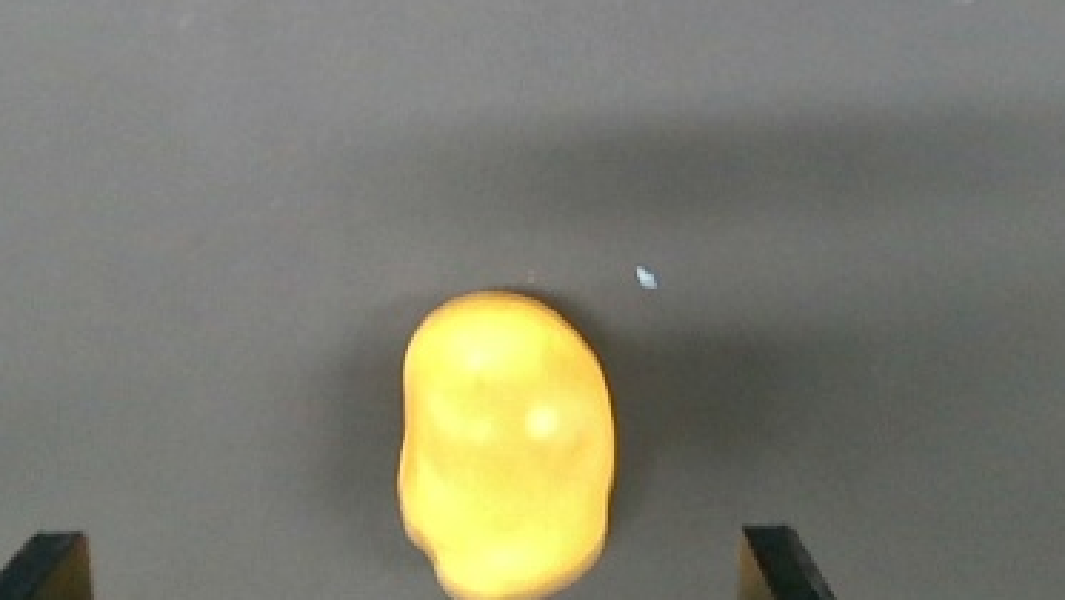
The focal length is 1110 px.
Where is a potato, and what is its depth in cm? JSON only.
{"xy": [506, 450], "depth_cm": 30.4}
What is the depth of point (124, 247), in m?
0.345
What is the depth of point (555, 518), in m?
0.310
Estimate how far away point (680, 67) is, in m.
0.335
